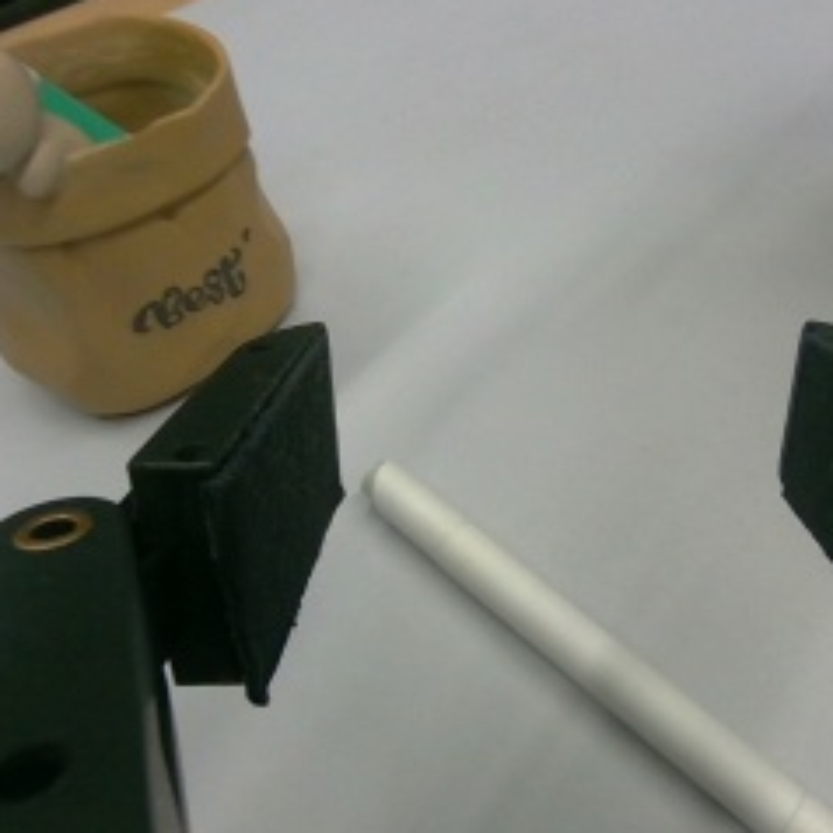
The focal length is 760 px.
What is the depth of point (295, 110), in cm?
32.1
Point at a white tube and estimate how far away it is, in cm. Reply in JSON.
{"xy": [740, 778], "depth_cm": 14.7}
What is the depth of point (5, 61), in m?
0.149
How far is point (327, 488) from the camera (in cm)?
10.1
